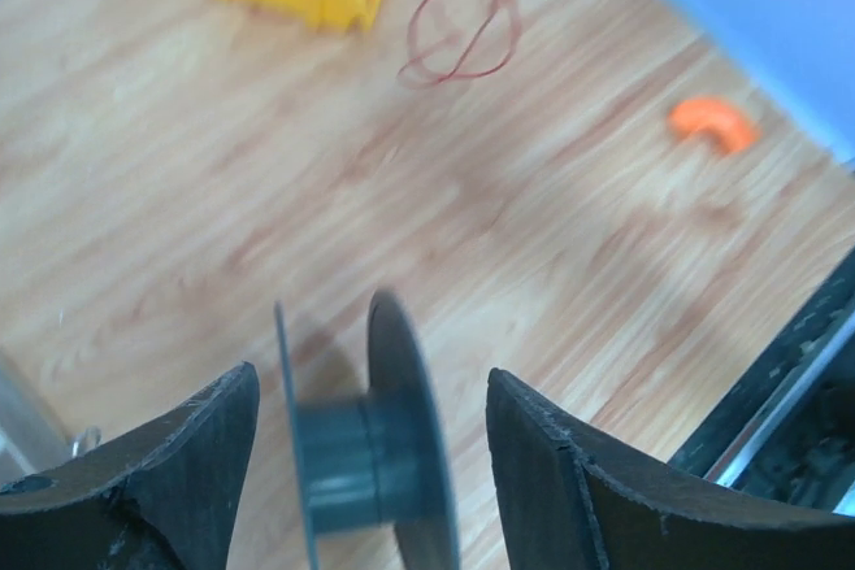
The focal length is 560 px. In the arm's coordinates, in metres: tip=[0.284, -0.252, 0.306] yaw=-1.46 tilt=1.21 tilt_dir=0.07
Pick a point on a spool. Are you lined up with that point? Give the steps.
Spool: at (367, 436)
Going straight down, the gripper lands at: (342, 436)
Gap right in the picture ≈ 0.013 m
Gap up in the picture ≈ 0.000 m
Picture right, in the arm's axes = (cos(yaw), sin(yaw)) = (cos(-1.46), sin(-1.46)) = (0.111, -0.994)
Picture up, in the arm's axes = (-sin(yaw), cos(yaw)) = (0.994, 0.111)
Move = gap right × picture right + gap up × picture up = 0.013 × (0.111, -0.994) + 0.000 × (0.994, 0.111) = (0.001, -0.013) m
New position = tip + move = (0.284, -0.252) + (0.001, -0.013) = (0.285, -0.265) m
Distance to move = √(0.001² + (-0.013)²) = 0.013 m
Lined up (within 0.02 m)? 0.013 < 0.02, so yes
